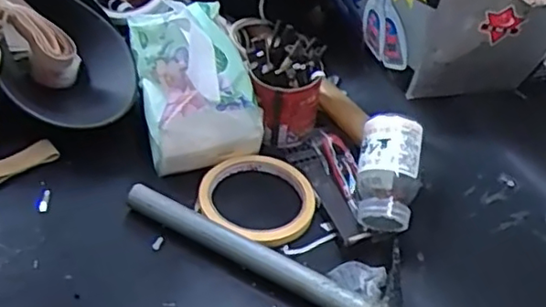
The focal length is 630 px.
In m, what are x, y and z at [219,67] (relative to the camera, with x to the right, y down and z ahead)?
(-0.044, -0.070, 0.508)

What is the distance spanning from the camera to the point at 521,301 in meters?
0.44

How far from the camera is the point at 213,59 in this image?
1.664 feet

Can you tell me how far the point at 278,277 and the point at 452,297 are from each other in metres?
0.13

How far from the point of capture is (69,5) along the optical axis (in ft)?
2.07

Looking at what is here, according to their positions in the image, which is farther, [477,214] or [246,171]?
[246,171]

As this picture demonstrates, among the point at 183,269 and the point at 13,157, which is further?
the point at 13,157

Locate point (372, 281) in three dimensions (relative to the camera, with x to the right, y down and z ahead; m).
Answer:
(0.074, 0.095, 0.471)

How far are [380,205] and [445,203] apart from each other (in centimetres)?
5.5

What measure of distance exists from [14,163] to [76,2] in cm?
19.0

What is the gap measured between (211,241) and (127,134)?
0.469 feet

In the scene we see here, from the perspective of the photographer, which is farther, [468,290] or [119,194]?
[119,194]

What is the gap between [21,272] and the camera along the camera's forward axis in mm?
454

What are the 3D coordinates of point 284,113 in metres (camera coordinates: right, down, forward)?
(0.010, -0.035, 0.552)

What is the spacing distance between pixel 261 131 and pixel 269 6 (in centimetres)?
16.3

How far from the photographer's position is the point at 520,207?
1.534ft

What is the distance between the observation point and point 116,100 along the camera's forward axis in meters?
0.55

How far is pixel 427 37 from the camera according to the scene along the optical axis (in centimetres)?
49.0

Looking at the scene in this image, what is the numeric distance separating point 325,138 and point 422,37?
0.13 meters

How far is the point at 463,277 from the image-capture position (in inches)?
18.55

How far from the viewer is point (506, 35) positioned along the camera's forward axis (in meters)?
0.48
